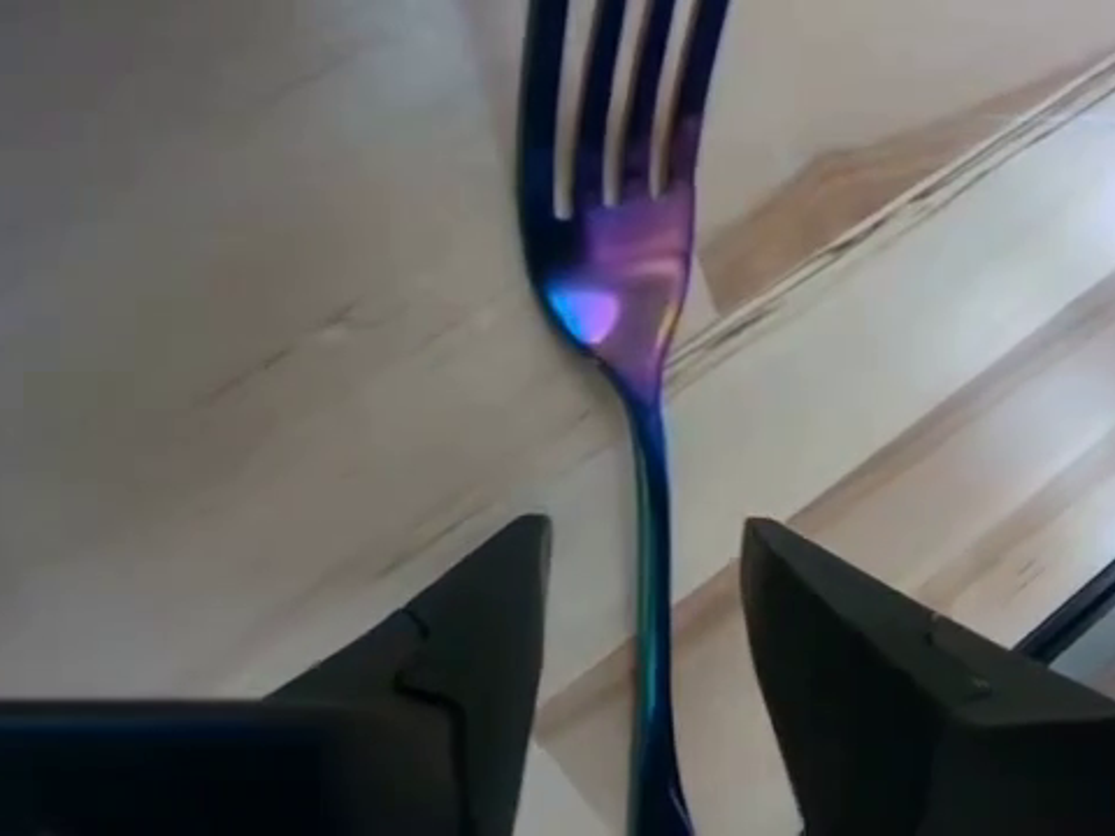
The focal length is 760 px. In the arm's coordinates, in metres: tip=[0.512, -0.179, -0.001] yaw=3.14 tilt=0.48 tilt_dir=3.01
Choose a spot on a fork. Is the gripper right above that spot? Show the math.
Fork: at (616, 221)
Going straight down, the gripper lands at: (626, 528)
Error right in the image ≈ -0.003 m
Error up in the image ≈ 0.047 m
Image right, in the arm's axes = (cos(yaw), sin(yaw)) = (cos(3.14), sin(3.14)) = (-1.000, 0.002)
Image up, in the arm's axes = (-sin(yaw), cos(yaw)) = (-0.002, -1.000)
Move = error right × image right + error up × image up = -0.003 × (-1.000, 0.002) + 0.047 × (-0.002, -1.000) = (0.003, -0.047) m
Goal = tip + move = (0.512, -0.179) + (0.003, -0.047) = (0.515, -0.226) m
Distance to move = √(0.003² + (-0.047)²) = 0.047 m
Lined up (within 0.02 m)? 0.047 ≥ 0.02, so no
